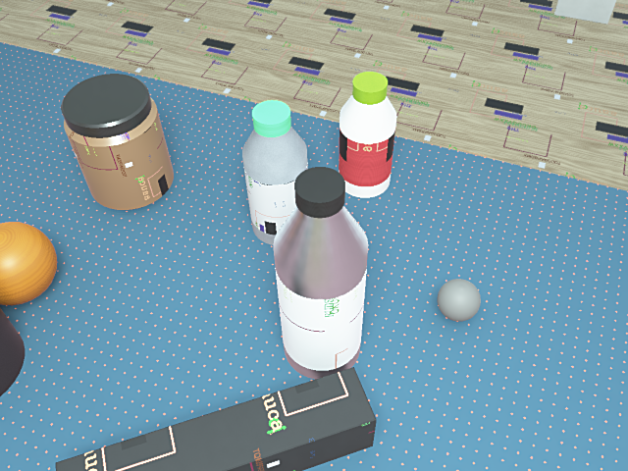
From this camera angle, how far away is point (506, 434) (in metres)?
0.453

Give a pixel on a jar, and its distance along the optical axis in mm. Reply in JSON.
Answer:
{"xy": [118, 140], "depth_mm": 536}

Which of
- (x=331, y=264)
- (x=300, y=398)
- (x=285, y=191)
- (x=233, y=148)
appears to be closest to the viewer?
(x=331, y=264)

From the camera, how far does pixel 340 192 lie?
35.9cm

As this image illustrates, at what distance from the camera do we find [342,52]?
2.340 meters

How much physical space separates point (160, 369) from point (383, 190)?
270 mm

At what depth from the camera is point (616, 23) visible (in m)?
2.438

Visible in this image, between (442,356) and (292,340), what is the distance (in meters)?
0.125

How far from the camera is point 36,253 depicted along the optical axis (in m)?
0.505

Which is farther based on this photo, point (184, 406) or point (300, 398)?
point (184, 406)

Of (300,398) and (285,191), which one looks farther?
(285,191)

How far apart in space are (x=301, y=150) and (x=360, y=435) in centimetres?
22.7

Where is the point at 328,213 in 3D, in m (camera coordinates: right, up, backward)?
(0.008, 0.013, -0.362)

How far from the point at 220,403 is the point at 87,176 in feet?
0.822

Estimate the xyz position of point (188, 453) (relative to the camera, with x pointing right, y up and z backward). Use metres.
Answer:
(-0.081, -0.141, -0.400)

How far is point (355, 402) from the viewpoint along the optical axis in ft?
1.381

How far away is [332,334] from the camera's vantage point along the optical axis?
0.434 m

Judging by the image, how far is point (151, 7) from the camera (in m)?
2.574
